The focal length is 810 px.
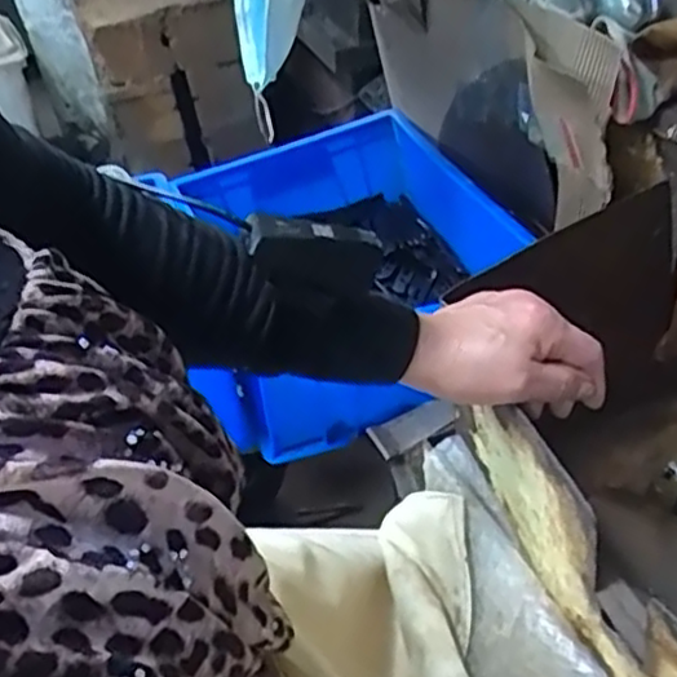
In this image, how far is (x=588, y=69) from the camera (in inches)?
24.67

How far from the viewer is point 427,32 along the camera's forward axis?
2.669 feet

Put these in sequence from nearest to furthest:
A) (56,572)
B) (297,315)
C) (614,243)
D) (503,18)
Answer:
(56,572)
(297,315)
(614,243)
(503,18)

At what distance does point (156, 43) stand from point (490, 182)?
63.72 inches

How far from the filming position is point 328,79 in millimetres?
2260

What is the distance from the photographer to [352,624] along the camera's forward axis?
62.3 centimetres

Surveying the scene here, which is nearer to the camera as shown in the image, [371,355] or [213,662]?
[213,662]

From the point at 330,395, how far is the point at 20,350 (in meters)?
0.537

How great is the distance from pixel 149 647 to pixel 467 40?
71.4 cm

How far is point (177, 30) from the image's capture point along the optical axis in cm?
214.0

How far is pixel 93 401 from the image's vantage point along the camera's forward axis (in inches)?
8.20

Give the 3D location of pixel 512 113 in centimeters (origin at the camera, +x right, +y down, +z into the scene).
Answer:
(17.0, -22.0, 77.8)

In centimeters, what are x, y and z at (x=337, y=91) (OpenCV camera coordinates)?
(-0.1, -69.3, 224.6)

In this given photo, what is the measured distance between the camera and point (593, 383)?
1.600ft

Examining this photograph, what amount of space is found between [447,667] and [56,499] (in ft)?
1.294

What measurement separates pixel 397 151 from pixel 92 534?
0.839 meters

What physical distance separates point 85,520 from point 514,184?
709 millimetres

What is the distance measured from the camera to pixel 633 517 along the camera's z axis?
516mm

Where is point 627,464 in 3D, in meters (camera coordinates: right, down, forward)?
(0.235, 0.102, 0.653)

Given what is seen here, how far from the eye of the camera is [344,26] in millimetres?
2099

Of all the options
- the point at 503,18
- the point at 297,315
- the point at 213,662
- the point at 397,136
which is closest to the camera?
the point at 213,662

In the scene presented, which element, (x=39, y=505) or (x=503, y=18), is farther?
(x=503, y=18)
